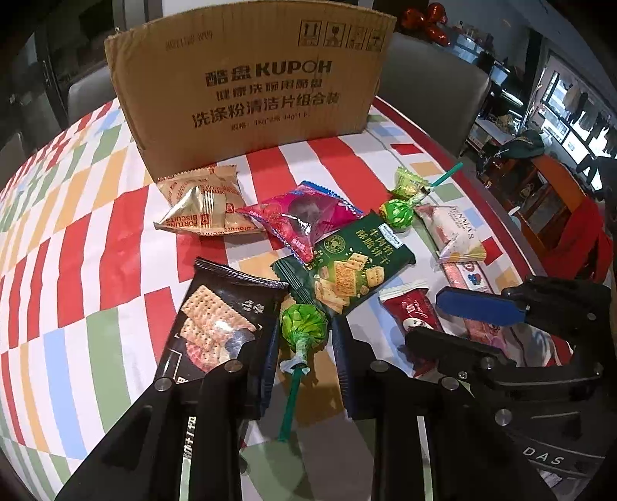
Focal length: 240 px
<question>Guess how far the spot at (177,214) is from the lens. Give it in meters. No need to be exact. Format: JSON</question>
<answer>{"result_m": 0.12}</answer>
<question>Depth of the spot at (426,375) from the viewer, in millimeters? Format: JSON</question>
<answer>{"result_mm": 125}</answer>
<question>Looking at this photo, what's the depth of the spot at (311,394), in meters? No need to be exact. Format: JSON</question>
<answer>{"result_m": 0.12}</answer>
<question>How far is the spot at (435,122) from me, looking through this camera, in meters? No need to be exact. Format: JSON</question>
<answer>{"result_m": 0.50}</answer>
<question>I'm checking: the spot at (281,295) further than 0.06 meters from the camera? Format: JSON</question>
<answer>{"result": true}</answer>
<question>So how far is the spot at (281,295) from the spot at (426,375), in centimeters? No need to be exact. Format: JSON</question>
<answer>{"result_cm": 11}</answer>
